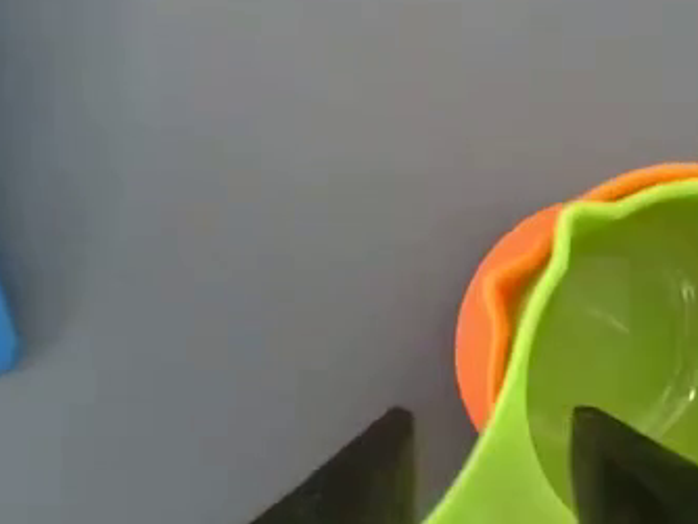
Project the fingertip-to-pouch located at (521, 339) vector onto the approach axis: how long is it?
I don't see the pouch anywhere in the frame.
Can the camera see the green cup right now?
Yes
